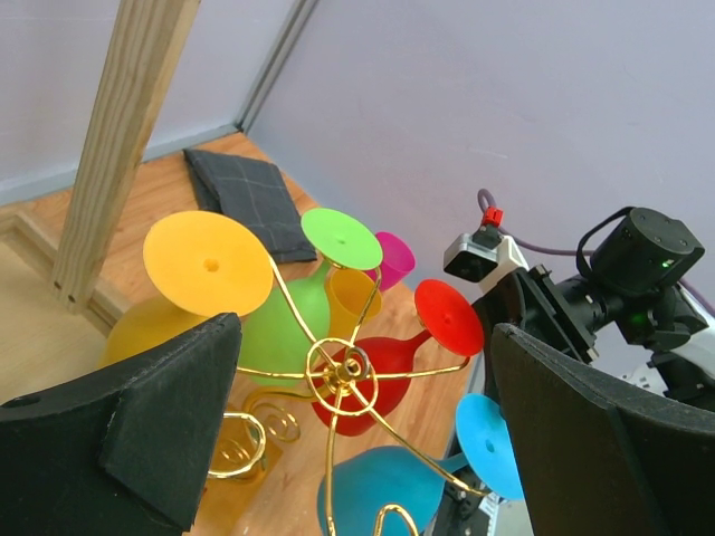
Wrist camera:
### What's the camera depth reading for the spot at x=127, y=306?
20.3 inches

### Give me the range from the camera to the spot at x=22, y=156.
22.2 inches

### Depth of the spot at x=301, y=38 from the viewer?
33.9 inches

### Say the depth of the spot at x=402, y=76.
32.2 inches

